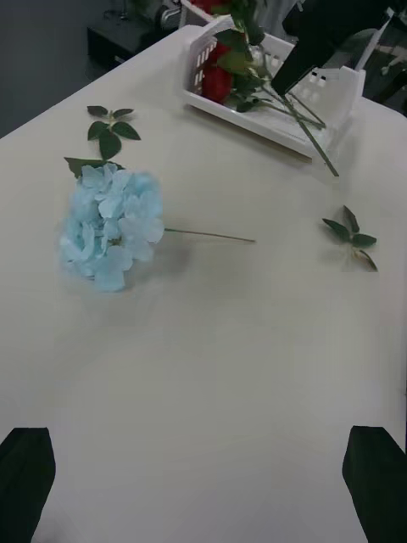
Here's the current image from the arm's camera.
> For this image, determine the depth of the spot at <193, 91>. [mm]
The depth is 737 mm.
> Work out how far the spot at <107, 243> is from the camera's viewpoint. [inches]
Its depth is about 15.9 in.
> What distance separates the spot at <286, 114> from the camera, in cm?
Looks like 79.3 cm.
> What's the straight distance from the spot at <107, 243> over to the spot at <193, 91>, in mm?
That's roughly 505 mm.
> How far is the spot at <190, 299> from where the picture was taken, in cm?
Maybe 45.5 cm.
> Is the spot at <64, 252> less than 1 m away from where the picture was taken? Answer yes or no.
Yes.
